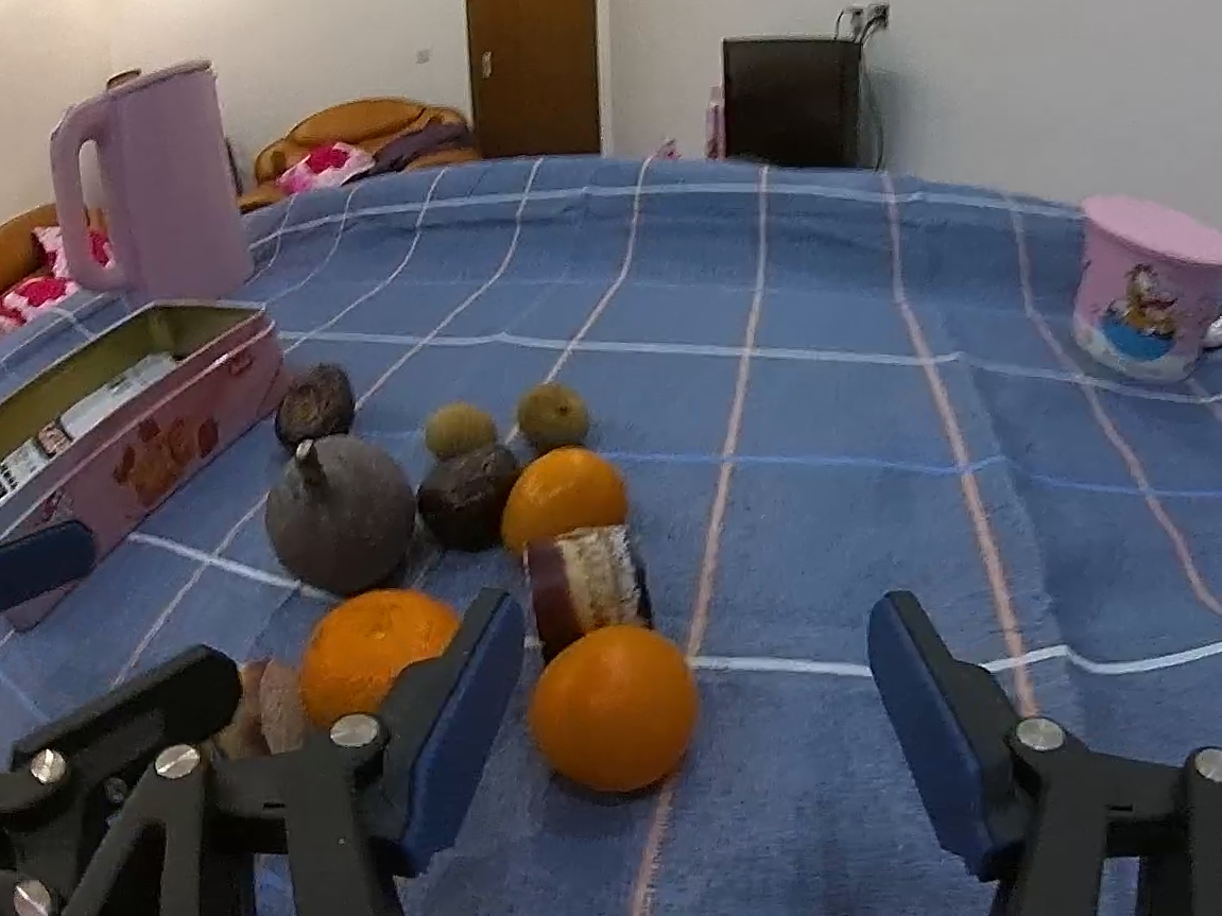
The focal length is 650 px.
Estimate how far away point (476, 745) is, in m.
0.089
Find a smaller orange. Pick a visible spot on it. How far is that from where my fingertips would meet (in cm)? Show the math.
Where the fingertips would meet: at (697, 610), depth ≈ 12.9 cm
Smaller orange: at (569, 487), depth ≈ 19.0 cm
Forward = object depth - fingertip depth = 19.0 - 12.9 = 6.1 cm
Right of the fingertips ≈ -3.7 cm
Down from the fingertips ≈ -2.0 cm
Straight-line distance = √(forward² + right² + down²) = √(6.1² + (-3.7)² + (-2.0)²) = 7.4 cm
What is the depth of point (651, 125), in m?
3.426
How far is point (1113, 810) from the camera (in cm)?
5.7
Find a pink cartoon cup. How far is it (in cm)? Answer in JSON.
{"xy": [1159, 295], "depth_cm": 27.8}
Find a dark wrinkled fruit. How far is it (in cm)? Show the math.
Pixel: (463, 497)
Edge pixels: (450, 547), (479, 448)
Span in pixels = √((479 - 450)² + (547 - 448)²) = 103 px
Physical span ≈ 3.3 cm
Depth = focal length × physical span / span in pixels = 650 × 3.3 / 103 = 20.8 cm
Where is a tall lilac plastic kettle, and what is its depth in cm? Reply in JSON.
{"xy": [174, 224], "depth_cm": 39.7}
